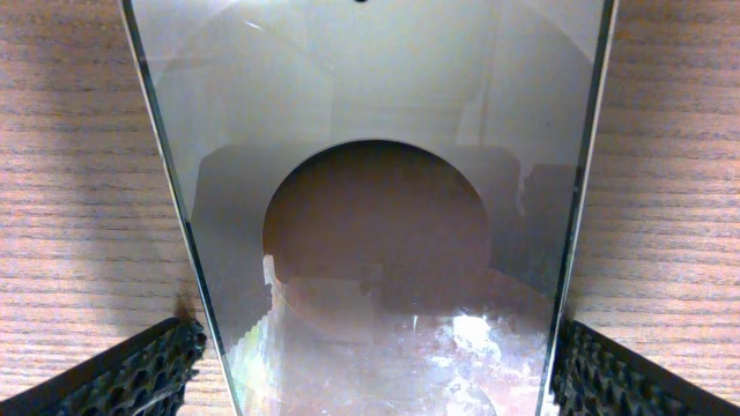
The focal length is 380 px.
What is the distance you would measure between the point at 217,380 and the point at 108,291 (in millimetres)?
37

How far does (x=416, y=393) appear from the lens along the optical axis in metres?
0.093

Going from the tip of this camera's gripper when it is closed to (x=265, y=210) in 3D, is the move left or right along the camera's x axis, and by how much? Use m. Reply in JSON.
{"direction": "left", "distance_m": 0.021}

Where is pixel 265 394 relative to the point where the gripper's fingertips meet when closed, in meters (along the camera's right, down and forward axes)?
(-0.027, 0.015, 0.002)

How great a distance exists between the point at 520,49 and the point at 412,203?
3.3 cm

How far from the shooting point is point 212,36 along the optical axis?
0.062 meters

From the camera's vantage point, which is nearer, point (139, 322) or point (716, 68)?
point (716, 68)

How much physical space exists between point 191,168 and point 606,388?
0.095m

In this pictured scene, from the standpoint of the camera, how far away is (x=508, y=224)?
7.6 centimetres

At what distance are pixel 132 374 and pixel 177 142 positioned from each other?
48mm

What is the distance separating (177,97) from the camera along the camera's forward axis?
0.066 meters

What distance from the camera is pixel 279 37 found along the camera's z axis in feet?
0.203

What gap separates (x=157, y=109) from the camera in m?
0.067

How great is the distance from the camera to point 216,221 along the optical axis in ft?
0.251

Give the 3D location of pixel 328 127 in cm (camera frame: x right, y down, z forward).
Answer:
(-0.8, -1.5, 6.8)

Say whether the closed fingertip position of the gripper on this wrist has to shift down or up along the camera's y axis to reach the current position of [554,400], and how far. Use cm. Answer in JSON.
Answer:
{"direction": "down", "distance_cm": 1.7}

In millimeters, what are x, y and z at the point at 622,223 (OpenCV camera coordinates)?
(56, 3, 83)

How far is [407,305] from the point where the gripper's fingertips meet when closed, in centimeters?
1.9

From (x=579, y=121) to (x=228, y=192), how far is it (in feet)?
0.222

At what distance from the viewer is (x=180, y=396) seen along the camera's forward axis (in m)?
0.097

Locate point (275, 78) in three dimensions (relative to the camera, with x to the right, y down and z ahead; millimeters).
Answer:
(-17, -22, 64)

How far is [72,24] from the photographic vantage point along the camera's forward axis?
6.8 cm

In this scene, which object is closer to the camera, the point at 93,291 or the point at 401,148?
the point at 401,148

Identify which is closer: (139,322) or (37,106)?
(37,106)

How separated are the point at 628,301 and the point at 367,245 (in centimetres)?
6.7
